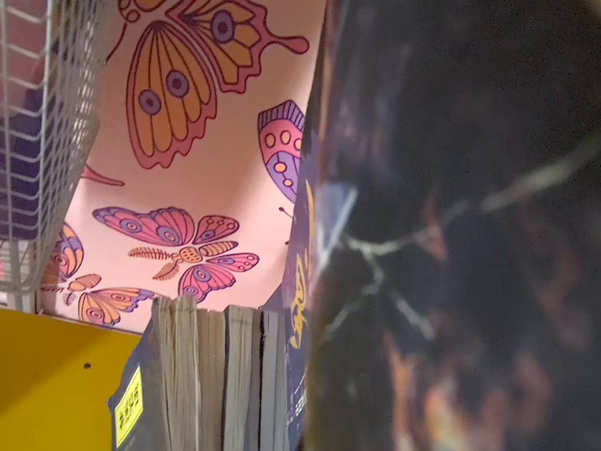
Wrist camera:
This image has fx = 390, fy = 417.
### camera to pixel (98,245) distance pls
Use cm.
About 56.1cm

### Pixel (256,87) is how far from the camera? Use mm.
About 344mm

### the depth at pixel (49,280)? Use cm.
About 64.3cm

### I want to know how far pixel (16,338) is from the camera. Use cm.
About 39.0cm

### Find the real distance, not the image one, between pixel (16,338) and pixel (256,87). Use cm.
About 30.0cm

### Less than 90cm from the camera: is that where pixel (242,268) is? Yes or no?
Yes

